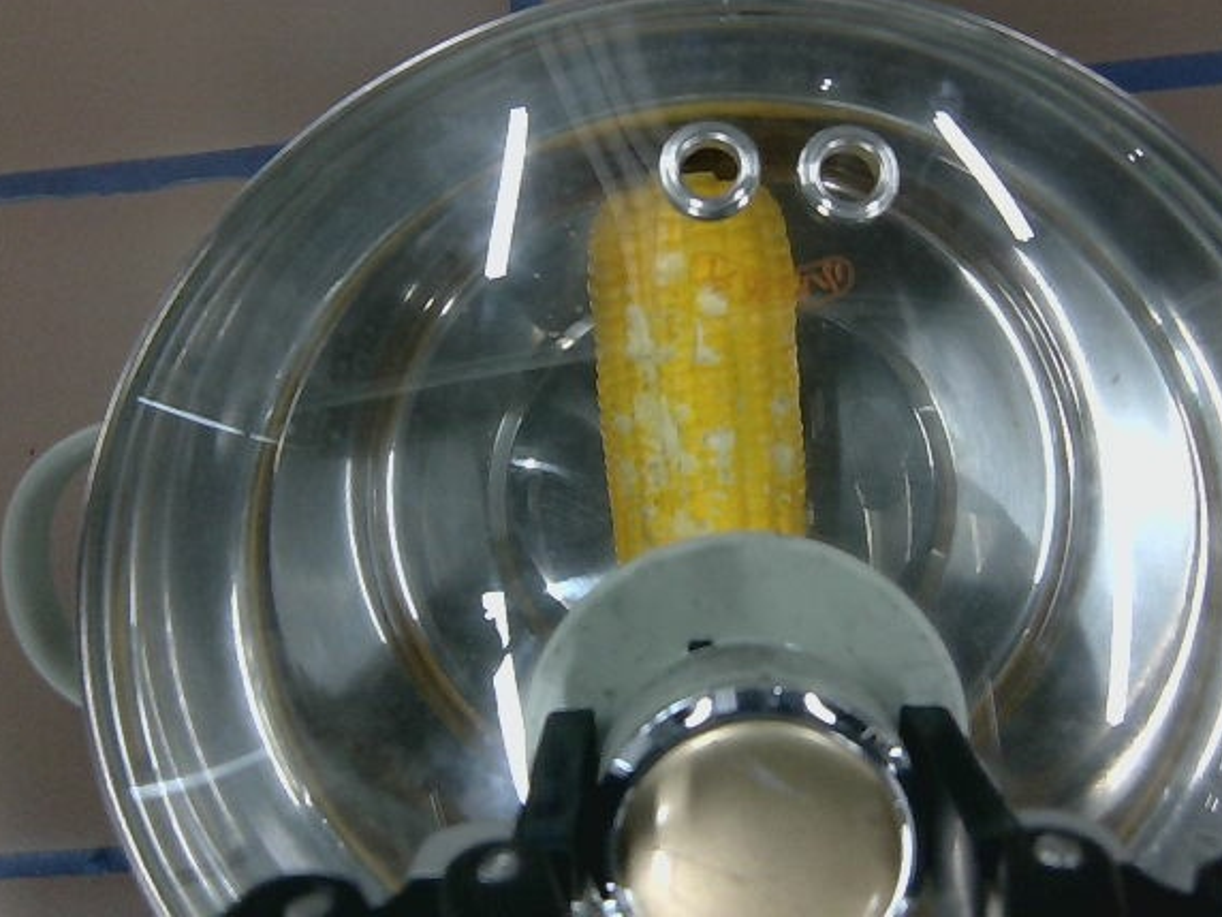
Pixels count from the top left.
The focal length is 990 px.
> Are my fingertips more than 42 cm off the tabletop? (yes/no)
no
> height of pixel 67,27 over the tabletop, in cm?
0.0
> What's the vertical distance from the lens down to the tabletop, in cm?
32.1
